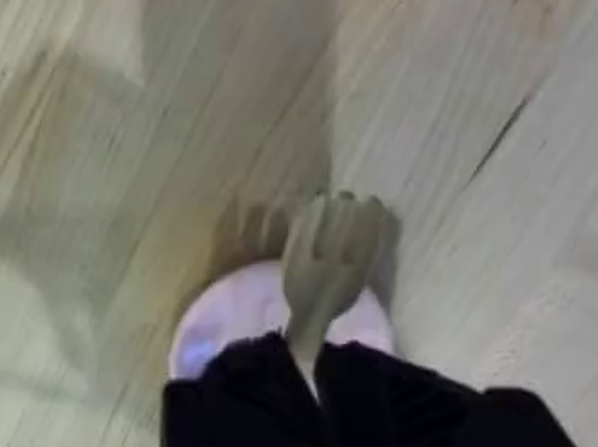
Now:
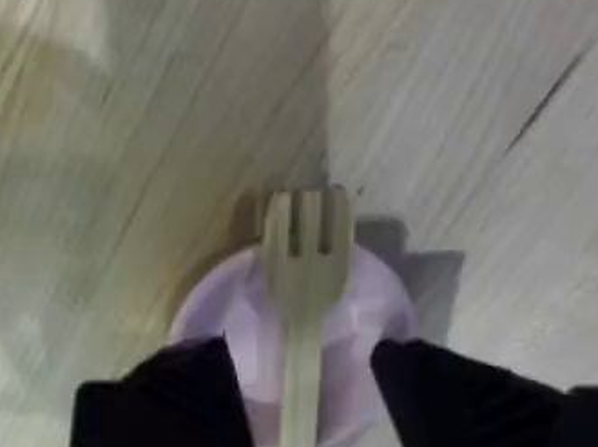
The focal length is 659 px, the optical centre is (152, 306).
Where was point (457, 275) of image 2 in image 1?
[431, 293]
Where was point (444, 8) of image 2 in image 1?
[401, 60]
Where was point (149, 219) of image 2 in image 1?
[152, 247]
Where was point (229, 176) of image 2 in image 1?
[220, 209]
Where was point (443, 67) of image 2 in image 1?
[404, 110]
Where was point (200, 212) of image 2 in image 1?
[196, 240]
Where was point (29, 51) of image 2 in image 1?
[46, 110]
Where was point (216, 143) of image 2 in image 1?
[207, 181]
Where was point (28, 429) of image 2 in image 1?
[52, 433]
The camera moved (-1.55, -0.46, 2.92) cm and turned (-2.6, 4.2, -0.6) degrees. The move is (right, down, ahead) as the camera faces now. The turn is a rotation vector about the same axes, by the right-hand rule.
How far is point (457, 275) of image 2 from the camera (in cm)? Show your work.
In image 1: (431, 293)
Lens distortion: small
Without the rotation = (431, 293) rotated by (2.6, -4.2, 0.6) degrees = (376, 266)
Shift in x = 376 - 457 = -81 px
Pixels from centre = 376 - 152 = 224 px
Depth = (focal length * move right - pixels from centre * move ahead) / shift = (659 * (-1.55) - 224 * 2.92) / (-81) = (-1021.45 - 654.08) / (-81) = -1675.53 / (-81) = 20.7 cm
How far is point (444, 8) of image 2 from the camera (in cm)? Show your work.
In image 1: (401, 60)
Lens distortion: small
Without the rotation = (401, 60) rotated by (2.6, -4.2, 0.6) degrees = (354, 34)
Shift in x = 354 - 444 = -90 px
Pixels from centre = 354 - 152 = 202 px
Depth = (focal length * move right - pixels from centre * move ahead) / shift = (659 * (-1.55) - 202 * 2.92) / (-90) = (-1021.45 - 589.84) / (-90) = -1611.29 / (-90) = 17.9 cm
